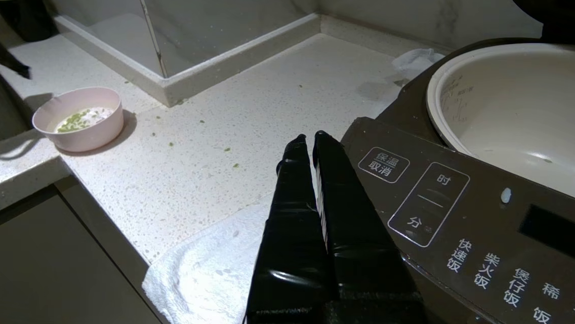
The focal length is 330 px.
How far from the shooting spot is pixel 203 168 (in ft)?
1.516

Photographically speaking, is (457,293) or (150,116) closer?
(457,293)

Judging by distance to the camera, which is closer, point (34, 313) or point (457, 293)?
point (457, 293)

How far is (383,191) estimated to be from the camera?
0.526ft

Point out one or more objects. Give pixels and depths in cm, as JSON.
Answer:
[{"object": "lid", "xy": [557, 6], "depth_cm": 30.9}, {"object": "rice cooker", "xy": [450, 203], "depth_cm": 15.0}, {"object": "pot", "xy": [526, 112], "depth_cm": 35.3}]

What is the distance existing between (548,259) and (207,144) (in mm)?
440

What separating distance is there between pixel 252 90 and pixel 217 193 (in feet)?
0.835

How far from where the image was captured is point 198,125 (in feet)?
1.755

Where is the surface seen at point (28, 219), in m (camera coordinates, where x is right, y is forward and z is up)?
(-0.409, 0.514, -0.090)

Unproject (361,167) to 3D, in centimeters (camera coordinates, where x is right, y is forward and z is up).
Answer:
(3.9, 17.4, -0.3)

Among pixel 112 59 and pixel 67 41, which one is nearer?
pixel 112 59

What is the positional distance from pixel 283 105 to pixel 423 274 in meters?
0.467

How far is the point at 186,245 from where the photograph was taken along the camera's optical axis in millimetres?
365

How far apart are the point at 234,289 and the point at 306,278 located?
0.281 m

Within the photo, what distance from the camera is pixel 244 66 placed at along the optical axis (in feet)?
2.173

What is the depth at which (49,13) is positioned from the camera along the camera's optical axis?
2.608 feet

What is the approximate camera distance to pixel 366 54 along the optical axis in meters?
0.711

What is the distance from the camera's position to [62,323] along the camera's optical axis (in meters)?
0.660
